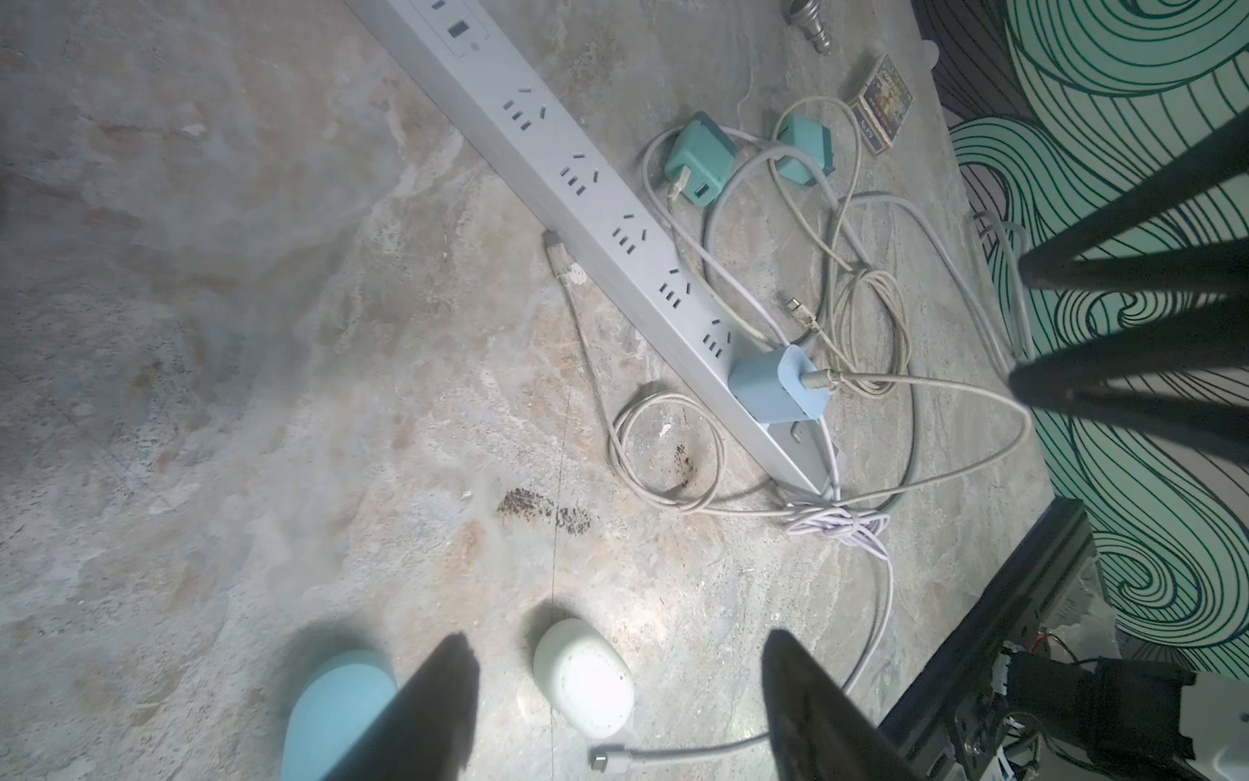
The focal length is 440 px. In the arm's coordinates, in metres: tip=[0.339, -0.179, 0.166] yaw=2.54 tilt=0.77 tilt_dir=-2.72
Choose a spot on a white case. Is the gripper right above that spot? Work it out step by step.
White case: pixel (583, 676)
Going straight down, the gripper lands at: (482, 544)
Gap right in the picture ≈ 0.050 m
Gap up in the picture ≈ -0.063 m
Picture right, in the arm's axes = (cos(yaw), sin(yaw)) = (cos(2.54), sin(2.54)) = (-0.824, 0.566)
Picture up, in the arm's axes = (-sin(yaw), cos(yaw)) = (-0.566, -0.824)
Move = gap right × picture right + gap up × picture up = 0.050 × (-0.824, 0.566) + (-0.063) × (-0.566, -0.824) = (-0.006, 0.080) m
Target = tip + move = (0.339, -0.179) + (-0.006, 0.080) = (0.333, -0.099) m
Distance to move = √((-0.006)² + 0.080²) = 0.080 m
Lined up (within 0.02 m)? 0.080 ≥ 0.02, so no
